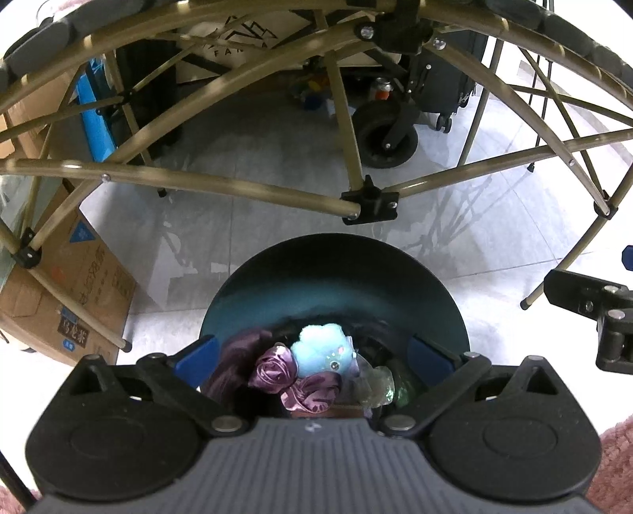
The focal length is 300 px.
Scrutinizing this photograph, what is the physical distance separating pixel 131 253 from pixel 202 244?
0.616 feet

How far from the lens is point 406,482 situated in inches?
1.62

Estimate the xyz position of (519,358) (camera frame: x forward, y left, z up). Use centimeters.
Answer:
(46.3, -40.7, -18.5)

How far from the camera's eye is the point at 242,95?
103.3 cm

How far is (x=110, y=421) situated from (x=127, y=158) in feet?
0.61

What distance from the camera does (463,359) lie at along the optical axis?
0.09 m

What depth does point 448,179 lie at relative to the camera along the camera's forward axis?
0.759 feet

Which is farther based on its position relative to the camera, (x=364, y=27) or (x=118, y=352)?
(x=118, y=352)

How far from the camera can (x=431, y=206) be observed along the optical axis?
2.234ft

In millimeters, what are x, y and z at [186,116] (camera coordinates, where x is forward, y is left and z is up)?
(159, 82, 95)

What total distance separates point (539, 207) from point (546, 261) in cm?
21.9

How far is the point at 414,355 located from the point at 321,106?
102.6cm

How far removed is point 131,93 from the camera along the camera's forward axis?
1.468 feet

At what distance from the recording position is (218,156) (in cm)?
79.7

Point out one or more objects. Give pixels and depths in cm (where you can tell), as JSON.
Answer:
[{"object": "light blue plush toy", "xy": [323, 348]}, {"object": "black bin", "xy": [336, 269], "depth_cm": 27.7}]

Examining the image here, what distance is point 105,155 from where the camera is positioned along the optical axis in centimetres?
76.3

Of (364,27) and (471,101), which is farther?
(471,101)

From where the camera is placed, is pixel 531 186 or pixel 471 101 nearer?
pixel 531 186
